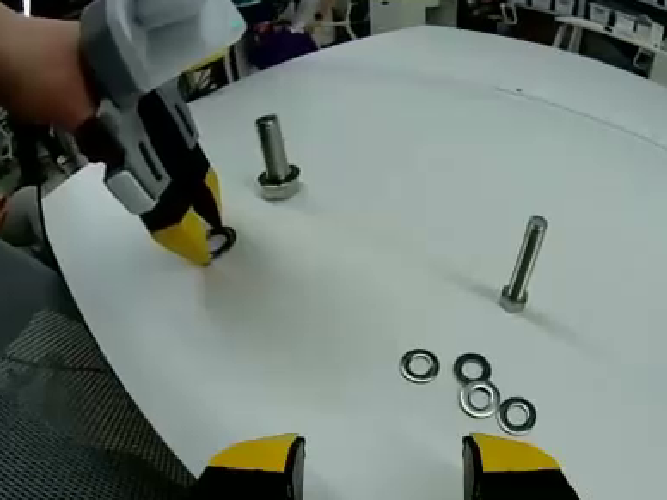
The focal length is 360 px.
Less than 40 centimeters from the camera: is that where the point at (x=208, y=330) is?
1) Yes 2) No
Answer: 1) Yes
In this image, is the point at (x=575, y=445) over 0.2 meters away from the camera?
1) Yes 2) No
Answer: 2) No
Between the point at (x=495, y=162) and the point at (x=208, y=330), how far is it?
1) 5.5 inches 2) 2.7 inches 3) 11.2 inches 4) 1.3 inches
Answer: 3) 11.2 inches
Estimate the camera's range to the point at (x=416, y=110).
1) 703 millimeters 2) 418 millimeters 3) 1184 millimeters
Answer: 2) 418 millimeters
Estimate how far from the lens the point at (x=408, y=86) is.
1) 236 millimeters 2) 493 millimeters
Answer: 2) 493 millimeters
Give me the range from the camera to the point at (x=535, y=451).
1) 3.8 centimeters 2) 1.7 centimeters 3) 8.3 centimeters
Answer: 3) 8.3 centimeters
